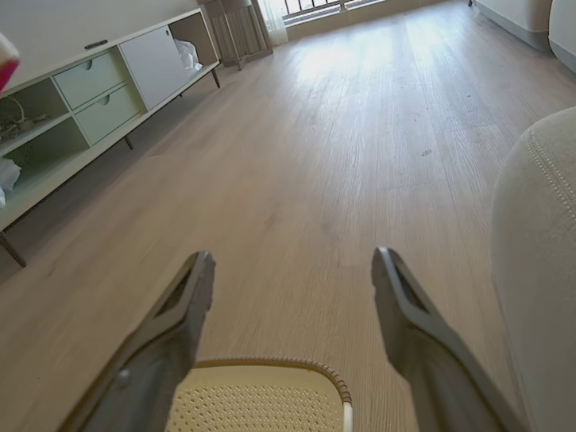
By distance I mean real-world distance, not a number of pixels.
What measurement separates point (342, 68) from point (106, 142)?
4.253ft

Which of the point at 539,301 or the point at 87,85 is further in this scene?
the point at 87,85

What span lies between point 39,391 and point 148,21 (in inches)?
94.69

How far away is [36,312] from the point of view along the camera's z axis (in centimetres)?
105.2

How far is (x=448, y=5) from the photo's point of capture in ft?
9.101

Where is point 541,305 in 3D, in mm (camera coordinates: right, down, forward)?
(221, 78, 347)

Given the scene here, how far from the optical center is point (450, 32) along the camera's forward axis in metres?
2.150

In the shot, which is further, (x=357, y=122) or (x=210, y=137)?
(x=210, y=137)

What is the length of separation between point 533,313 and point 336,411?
227 millimetres

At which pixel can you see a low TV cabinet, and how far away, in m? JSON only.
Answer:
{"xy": [83, 112], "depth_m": 1.545}

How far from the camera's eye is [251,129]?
5.728 ft

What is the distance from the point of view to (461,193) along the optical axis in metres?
0.930

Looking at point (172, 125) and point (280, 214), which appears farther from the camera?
point (172, 125)

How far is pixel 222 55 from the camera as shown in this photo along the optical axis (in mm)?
3175

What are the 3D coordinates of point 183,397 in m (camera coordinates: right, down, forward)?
(-0.133, 0.232, 0.514)

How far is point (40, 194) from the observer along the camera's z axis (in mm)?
1338

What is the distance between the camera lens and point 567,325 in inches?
11.51

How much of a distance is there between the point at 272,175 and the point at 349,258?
21.17 inches
